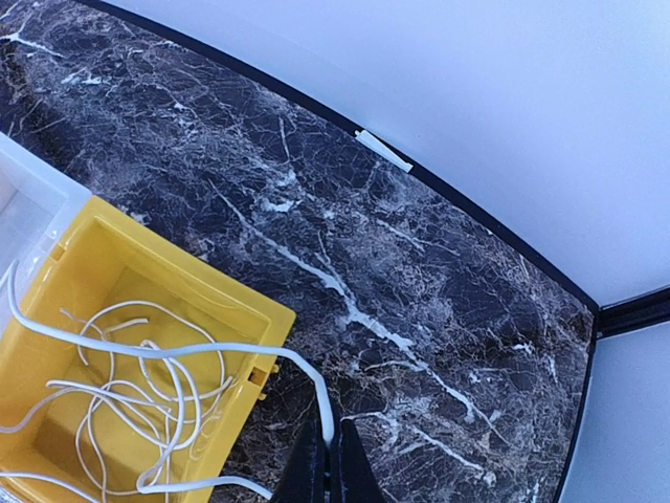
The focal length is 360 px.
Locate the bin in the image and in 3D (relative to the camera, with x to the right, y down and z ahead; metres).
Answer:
(179, 257), at (-0.067, 0.002, 0.157)

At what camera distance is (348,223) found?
281 mm

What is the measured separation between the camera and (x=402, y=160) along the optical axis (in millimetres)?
344

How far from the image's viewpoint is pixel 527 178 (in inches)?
11.87

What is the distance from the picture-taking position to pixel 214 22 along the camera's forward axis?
304 mm

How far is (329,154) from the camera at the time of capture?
0.300 meters

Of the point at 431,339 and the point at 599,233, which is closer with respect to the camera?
the point at 431,339

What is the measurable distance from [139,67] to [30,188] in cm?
16.7

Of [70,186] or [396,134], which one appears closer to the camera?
[70,186]

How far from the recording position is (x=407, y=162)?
35.6cm

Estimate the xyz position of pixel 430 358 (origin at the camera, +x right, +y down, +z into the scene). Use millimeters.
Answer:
(82, 83, 262)

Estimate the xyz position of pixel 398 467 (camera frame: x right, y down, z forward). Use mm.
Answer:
(53, 156, 224)

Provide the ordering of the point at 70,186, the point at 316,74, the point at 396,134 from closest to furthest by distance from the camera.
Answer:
1. the point at 70,186
2. the point at 316,74
3. the point at 396,134

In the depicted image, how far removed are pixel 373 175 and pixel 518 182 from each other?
0.147 meters

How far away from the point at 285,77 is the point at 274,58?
2.2cm

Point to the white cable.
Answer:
[157,354]

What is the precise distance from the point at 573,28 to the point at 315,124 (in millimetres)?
229

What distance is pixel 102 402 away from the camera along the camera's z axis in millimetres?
181

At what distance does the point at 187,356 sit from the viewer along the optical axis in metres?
0.210
